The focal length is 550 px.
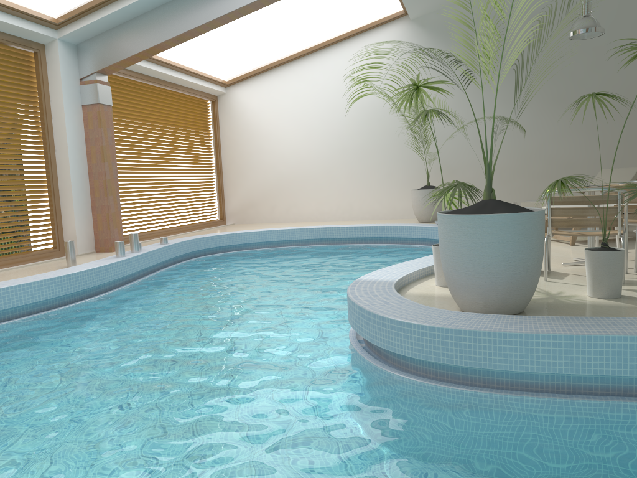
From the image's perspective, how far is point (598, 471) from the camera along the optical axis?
208 centimetres

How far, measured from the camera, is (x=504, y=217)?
321cm

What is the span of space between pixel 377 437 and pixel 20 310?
4.23 m

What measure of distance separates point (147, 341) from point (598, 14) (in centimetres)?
1045

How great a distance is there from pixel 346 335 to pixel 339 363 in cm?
65

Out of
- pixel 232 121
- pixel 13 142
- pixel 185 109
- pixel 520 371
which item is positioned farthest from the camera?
pixel 232 121

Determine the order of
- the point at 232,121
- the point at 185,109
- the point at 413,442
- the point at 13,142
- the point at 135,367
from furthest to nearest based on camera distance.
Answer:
1. the point at 232,121
2. the point at 185,109
3. the point at 13,142
4. the point at 135,367
5. the point at 413,442

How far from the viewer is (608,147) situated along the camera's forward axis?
1071cm

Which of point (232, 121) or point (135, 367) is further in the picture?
point (232, 121)

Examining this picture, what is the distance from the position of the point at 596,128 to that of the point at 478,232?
895cm

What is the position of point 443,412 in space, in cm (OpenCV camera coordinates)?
(61, 84, 267)

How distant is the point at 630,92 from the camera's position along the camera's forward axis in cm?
1050

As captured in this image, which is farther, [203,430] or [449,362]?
[449,362]

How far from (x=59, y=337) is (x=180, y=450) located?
2549 millimetres

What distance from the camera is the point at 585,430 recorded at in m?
2.42

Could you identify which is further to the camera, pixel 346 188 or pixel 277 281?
pixel 346 188

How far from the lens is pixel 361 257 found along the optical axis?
8.22 metres

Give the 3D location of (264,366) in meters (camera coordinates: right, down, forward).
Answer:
(-0.34, 0.81, 3.49)

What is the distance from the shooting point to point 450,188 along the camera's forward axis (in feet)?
13.4

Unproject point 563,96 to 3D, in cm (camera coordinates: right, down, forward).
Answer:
(481, -280, 1082)

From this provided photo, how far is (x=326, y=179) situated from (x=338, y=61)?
2568 mm

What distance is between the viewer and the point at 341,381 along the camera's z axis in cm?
315

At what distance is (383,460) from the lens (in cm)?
225
